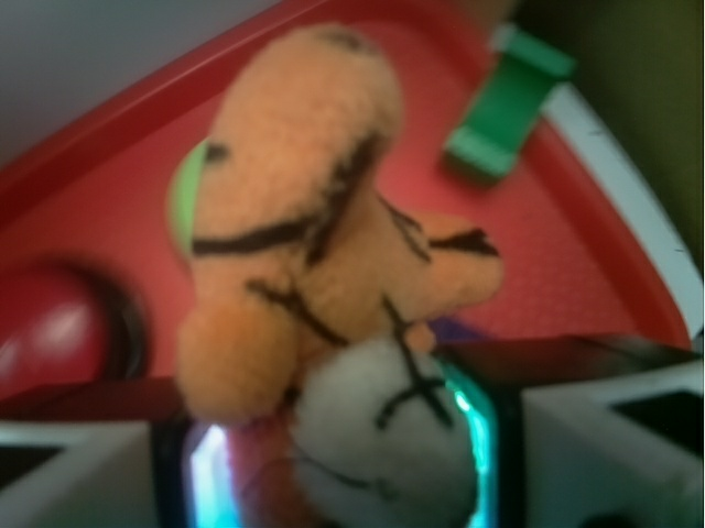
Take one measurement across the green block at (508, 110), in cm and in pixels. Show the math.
Actual span ≈ 3.1 cm
Endpoints: (477, 94), (535, 125)
Apparent span = √((535 - 477)² + (125 - 94)²) = 66 px
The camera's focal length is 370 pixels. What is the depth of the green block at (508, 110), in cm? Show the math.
Distance = focal length × actual span / apparent span = 370 × 3.1 / 66 = 17.4 cm
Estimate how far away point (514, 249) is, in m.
0.19
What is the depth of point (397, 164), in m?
0.19
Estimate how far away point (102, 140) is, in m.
0.18
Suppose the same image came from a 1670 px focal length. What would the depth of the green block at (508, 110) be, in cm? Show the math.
Distance = focal length × actual span / apparent span = 1670 × 3.1 / 66 = 78.4 cm
